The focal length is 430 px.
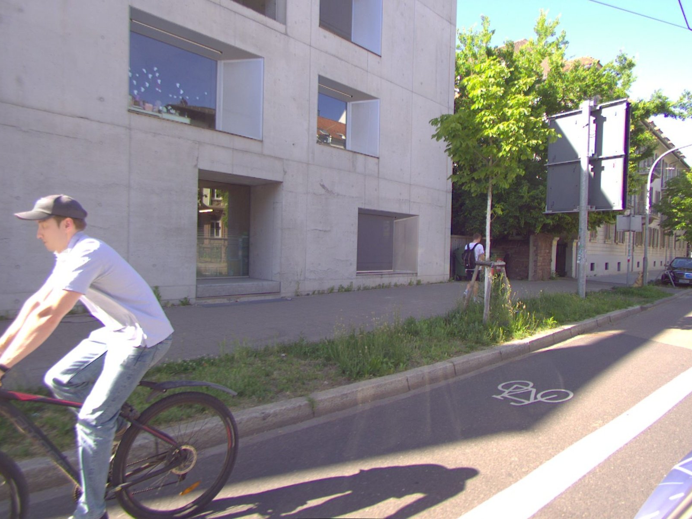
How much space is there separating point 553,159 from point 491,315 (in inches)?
340

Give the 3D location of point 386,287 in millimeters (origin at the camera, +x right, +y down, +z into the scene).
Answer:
(1367, 917, 14722)

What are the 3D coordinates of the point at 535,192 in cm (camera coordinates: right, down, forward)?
(768, -262, 1746)

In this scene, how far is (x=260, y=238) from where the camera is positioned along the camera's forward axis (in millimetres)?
12373

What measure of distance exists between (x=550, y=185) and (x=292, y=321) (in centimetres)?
1058

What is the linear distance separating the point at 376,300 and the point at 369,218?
159 inches

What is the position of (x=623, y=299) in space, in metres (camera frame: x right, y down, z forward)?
(8.51, 1.19, 13.25)

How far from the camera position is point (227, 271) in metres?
12.4

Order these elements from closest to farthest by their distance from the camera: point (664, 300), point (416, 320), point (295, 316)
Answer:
1. point (416, 320)
2. point (295, 316)
3. point (664, 300)

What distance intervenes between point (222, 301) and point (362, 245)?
5409 mm

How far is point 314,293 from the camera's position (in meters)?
12.6

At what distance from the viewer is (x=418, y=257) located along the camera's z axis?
1610 centimetres

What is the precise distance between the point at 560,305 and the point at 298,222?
7138mm

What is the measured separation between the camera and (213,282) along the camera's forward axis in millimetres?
10664

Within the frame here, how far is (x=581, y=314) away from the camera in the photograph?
367 inches

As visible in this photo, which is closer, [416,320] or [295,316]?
[416,320]

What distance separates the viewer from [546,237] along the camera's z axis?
20.1 m

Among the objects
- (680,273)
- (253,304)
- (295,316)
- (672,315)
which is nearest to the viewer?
(295,316)

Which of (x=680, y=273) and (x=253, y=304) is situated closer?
(x=253, y=304)

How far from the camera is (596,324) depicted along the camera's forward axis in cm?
926

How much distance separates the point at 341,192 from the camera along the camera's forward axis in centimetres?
1322

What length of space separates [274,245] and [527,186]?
11.7 metres

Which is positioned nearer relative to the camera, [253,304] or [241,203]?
[253,304]
